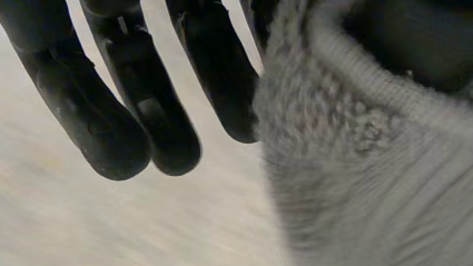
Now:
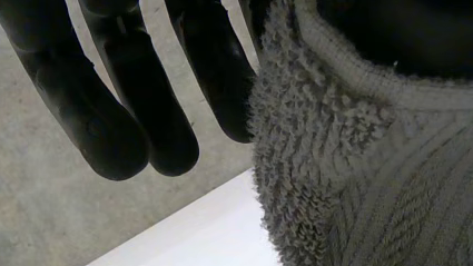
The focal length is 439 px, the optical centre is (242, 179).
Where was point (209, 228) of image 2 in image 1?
out of view
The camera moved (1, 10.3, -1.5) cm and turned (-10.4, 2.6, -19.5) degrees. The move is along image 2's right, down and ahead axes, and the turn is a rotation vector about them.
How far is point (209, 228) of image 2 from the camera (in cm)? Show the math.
In image 1: out of view, so can't triangulate
Depth ≈ 49.5 cm
